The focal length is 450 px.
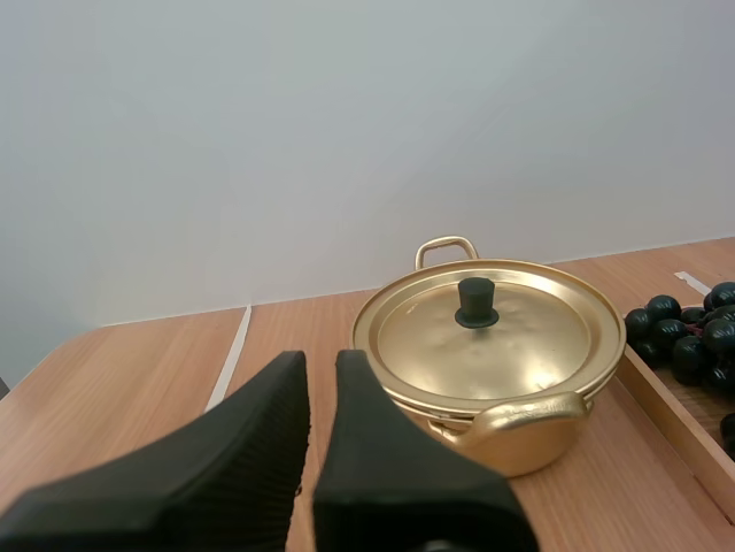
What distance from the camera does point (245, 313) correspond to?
1.657ft

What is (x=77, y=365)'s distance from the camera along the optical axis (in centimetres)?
45.6

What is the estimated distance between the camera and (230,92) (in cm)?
41.8

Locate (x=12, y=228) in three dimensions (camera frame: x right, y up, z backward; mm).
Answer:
(-386, 49, -469)

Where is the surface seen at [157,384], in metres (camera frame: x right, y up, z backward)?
(-0.200, -0.101, -0.407)

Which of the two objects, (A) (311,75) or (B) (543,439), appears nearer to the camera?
(B) (543,439)

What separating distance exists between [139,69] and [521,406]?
0.429 m

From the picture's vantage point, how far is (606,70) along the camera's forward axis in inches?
16.54

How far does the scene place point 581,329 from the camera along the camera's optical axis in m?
0.276

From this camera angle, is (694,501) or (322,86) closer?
(694,501)

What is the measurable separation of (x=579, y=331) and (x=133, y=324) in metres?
0.476

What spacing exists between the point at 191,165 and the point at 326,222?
147 millimetres

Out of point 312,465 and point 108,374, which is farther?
point 108,374

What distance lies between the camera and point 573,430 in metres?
0.255

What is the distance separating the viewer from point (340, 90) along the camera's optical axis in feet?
1.381

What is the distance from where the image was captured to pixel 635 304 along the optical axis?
16.27 inches

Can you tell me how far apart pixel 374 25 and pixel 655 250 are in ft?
1.262

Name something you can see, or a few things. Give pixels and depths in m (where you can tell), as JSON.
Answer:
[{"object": "pot", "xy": [505, 443]}, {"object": "lid", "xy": [495, 338], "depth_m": 0.269}, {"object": "table", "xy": [139, 368], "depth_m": 0.435}]
